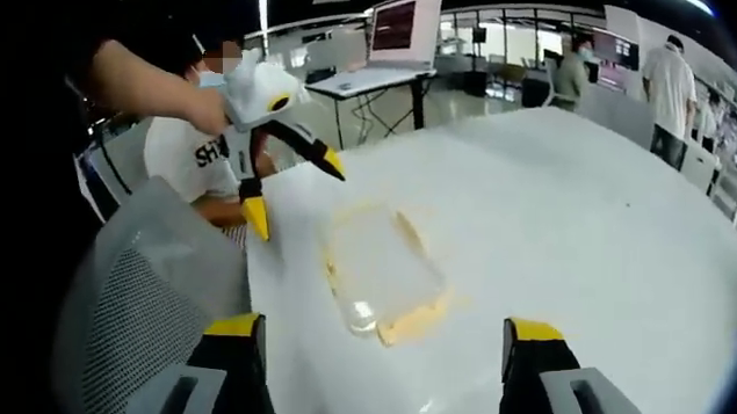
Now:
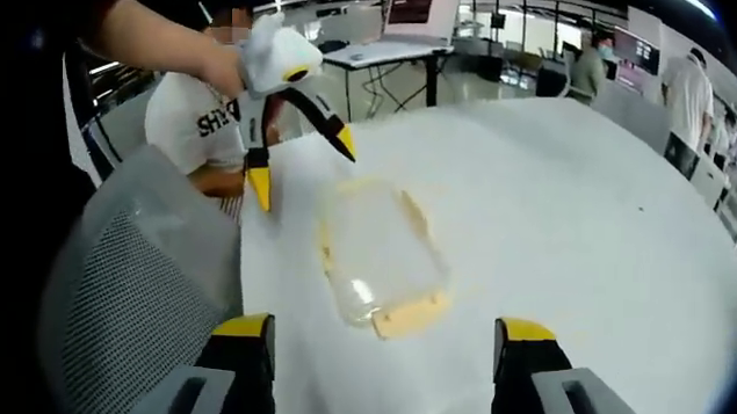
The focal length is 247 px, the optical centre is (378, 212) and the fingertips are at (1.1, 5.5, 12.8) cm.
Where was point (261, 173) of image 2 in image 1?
[256, 203]
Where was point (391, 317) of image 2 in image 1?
[395, 325]
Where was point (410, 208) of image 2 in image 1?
[405, 227]
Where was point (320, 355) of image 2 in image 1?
[330, 364]
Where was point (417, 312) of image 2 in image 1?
[418, 319]
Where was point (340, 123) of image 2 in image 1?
[324, 146]
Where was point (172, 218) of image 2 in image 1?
[178, 247]
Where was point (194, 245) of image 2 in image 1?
[202, 272]
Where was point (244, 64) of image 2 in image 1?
[228, 99]
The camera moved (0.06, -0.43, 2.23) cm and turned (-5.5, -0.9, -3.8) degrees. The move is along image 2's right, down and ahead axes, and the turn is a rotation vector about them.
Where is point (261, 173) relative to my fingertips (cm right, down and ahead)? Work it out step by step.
Same point in image 1: (256, 203)
Lens distortion: small
Corrected for the turn = (256, 203) rotated by (5.5, 0.9, 3.8) degrees = (261, 171)
Shift in y = 171 − 173 = -2 px, too small to triangulate
Depth by eye ≈ 24.0 cm
Right of the camera ≈ -12.5 cm
Down from the camera ≈ -4.2 cm
Offset = (right, down, depth) − fingertips = (-12.5, -4.2, 24.0) − (1.1, 5.5, 12.8) = (-13.6, -9.7, 11.2) cm
Between the fingers? no
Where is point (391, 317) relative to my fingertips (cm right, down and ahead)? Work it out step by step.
Same point in image 1: (395, 325)
Lens distortion: too large to triangulate
Depth by eye ≈ 18.8 cm
Right of the camera ≈ 1.1 cm
Down from the camera ≈ 8.5 cm
Offset = (right, down, depth) − fingertips = (1.1, 8.5, 18.8) − (1.1, 5.5, 12.8) = (0.0, 3.0, 6.0) cm
Between the fingers? no
